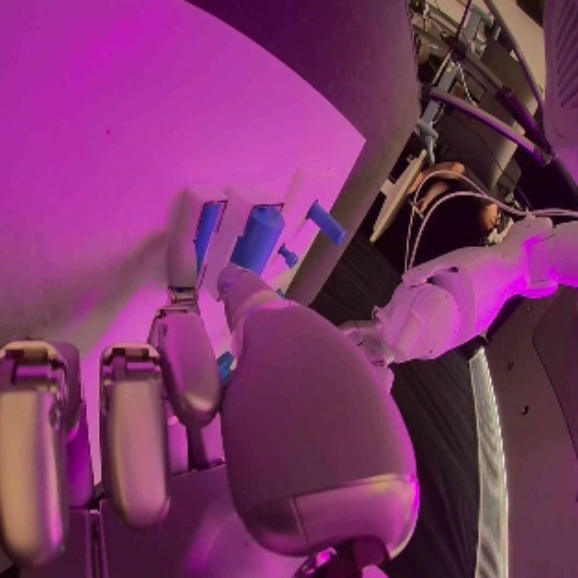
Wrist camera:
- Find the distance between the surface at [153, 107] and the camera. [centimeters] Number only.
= 7.4
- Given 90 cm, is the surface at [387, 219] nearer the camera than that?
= no
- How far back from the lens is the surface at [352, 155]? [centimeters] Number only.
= 30.5
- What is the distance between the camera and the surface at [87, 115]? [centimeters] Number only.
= 5.4
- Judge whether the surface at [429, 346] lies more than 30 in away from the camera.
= no
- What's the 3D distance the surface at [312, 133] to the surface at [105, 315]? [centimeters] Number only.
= 17.9
